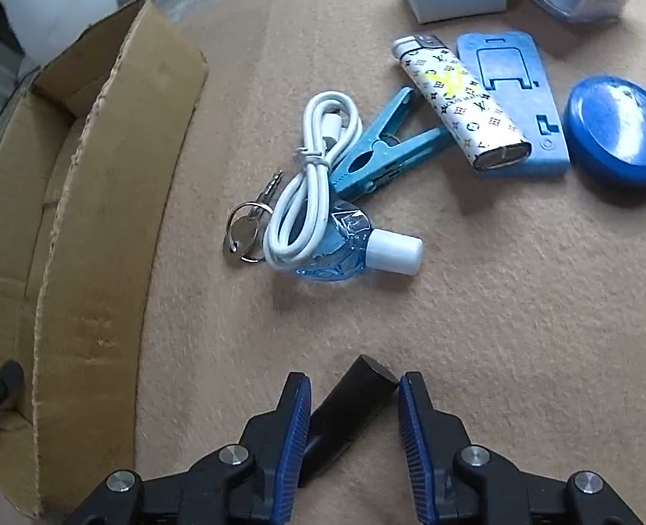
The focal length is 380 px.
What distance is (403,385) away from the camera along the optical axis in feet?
0.352

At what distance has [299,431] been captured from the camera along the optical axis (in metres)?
0.093

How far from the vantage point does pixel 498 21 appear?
0.146 m

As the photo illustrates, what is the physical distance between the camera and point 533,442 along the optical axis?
0.102 m

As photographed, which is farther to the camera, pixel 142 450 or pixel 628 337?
pixel 142 450

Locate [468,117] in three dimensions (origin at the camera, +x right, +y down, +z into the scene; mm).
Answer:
(49, -50, 117)

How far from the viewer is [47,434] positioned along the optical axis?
0.346 feet

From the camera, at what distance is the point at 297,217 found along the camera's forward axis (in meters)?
0.130

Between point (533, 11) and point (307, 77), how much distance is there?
124 mm

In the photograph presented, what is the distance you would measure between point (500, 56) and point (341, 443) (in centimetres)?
16.7

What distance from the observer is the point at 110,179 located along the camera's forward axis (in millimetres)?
143

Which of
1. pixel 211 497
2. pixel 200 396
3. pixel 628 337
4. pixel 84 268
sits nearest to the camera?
pixel 211 497

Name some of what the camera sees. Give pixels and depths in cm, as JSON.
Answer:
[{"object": "dark stick", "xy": [351, 399], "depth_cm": 11.1}, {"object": "tan felt mat", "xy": [567, 351], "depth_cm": 10.6}]

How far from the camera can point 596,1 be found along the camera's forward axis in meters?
0.105

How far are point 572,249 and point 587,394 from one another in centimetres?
5.2

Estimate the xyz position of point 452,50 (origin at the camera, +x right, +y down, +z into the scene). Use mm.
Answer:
(58, -100, 150)

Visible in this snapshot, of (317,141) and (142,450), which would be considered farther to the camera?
(142,450)

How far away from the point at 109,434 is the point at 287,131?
163 millimetres
